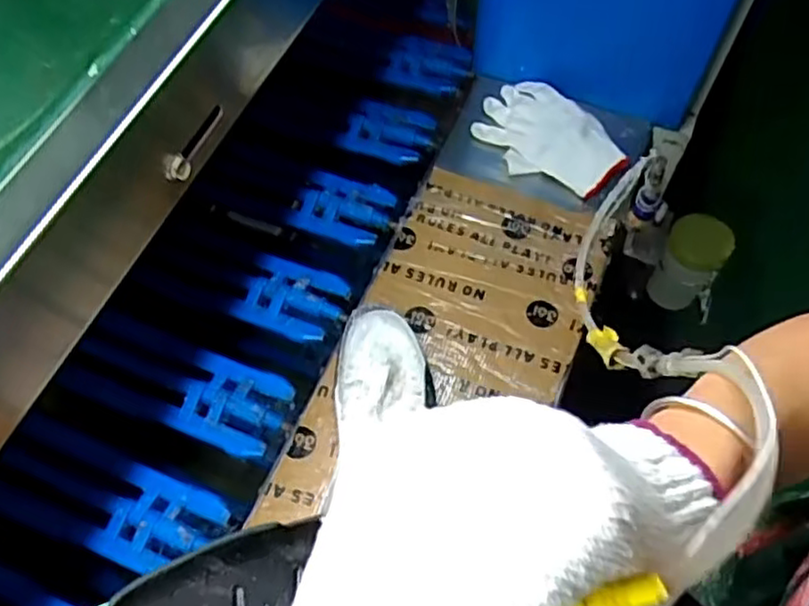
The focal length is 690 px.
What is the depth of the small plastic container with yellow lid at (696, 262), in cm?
90.0
